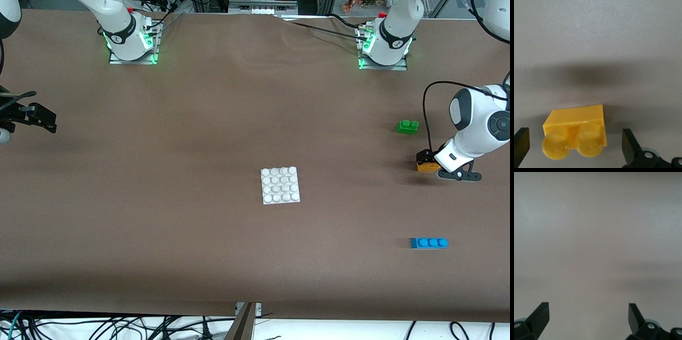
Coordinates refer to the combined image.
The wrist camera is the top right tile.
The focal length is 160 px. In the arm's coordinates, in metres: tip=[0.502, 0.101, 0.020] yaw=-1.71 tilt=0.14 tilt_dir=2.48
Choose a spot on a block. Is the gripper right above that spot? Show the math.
Block: pixel (575, 133)
Going straight down, the gripper lands at: (576, 131)
Offset right in the picture ≈ 0.000 m
Offset up in the picture ≈ 0.000 m
Picture right, in the arm's axes = (cos(yaw), sin(yaw)) = (cos(-1.71), sin(-1.71)) = (-0.139, -0.990)
Picture up, in the arm's axes = (-sin(yaw), cos(yaw)) = (0.990, -0.139)
Move = offset right · picture right + offset up · picture up = 0.000 · (-0.139, -0.990) + 0.000 · (0.990, -0.139) = (0.000, 0.000) m
Target = tip + move = (0.502, 0.101) + (0.000, 0.000) = (0.502, 0.101) m
Length of the move = √(0.000² + 0.000²) = 0.000 m
Lined up (within 0.02 m)? 0.000 < 0.02, so yes
